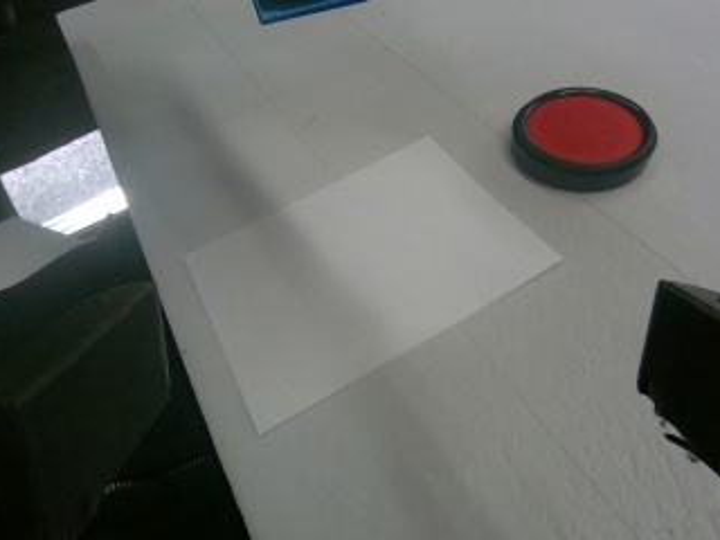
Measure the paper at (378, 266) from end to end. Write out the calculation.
True span ≈ 14.7 cm
Edges: (222, 345), (501, 205)
Span in pixels = √((501 − 222)² + (345 − 205)²) = 312 px
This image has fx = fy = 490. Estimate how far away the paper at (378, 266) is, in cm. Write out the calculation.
Depth = focal length × true span / span in pixels = 490 × 14.7 / 312 = 23.1 cm
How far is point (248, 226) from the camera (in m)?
0.25
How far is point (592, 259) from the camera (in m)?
0.21
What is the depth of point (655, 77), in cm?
28.2
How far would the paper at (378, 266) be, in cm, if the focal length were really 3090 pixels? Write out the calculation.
Depth = focal length × true span / span in pixels = 3090 × 14.7 / 312 = 145.6 cm
